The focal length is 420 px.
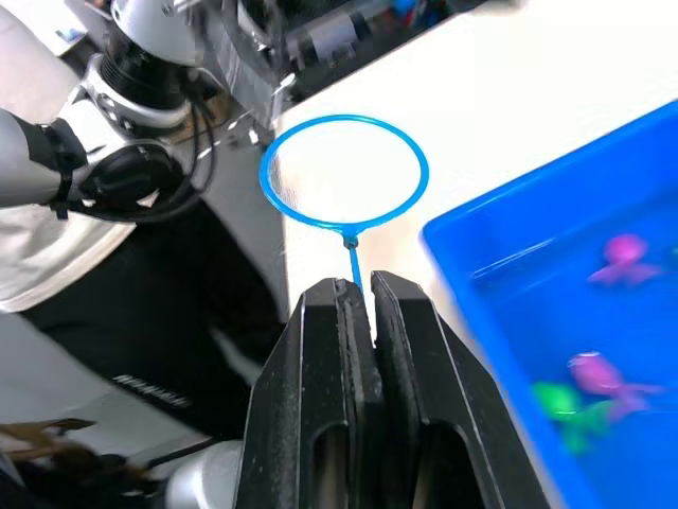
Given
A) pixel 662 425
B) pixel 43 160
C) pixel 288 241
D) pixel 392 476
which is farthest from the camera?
pixel 288 241

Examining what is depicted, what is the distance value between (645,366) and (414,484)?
204mm

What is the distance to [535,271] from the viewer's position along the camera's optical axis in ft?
0.868

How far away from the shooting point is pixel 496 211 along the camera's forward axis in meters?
0.246

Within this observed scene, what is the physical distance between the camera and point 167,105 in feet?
0.931

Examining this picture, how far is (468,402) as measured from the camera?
0.060 m

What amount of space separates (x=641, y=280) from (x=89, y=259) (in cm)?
56.1

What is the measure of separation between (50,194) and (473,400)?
30.8cm

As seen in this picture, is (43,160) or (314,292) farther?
(43,160)

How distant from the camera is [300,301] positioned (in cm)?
7.8

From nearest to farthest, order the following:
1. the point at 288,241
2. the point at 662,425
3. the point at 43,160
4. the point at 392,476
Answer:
the point at 392,476 < the point at 662,425 < the point at 43,160 < the point at 288,241

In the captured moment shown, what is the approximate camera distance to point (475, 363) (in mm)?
67

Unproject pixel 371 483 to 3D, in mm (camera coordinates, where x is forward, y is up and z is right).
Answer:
(63, -36, 5)

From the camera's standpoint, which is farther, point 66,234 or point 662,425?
point 66,234

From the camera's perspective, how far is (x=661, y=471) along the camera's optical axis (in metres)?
0.180

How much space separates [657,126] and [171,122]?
30.5cm

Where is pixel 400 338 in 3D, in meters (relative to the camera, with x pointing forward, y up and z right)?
(0.068, -0.014, 0.010)

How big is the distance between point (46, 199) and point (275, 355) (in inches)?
11.20

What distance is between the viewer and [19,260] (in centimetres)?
47.4

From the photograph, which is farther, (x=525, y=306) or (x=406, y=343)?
(x=525, y=306)

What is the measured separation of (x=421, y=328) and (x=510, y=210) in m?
0.202

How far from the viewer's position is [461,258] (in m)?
0.263

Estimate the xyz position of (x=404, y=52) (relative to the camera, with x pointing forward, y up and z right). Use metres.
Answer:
(0.642, 0.309, 0.101)
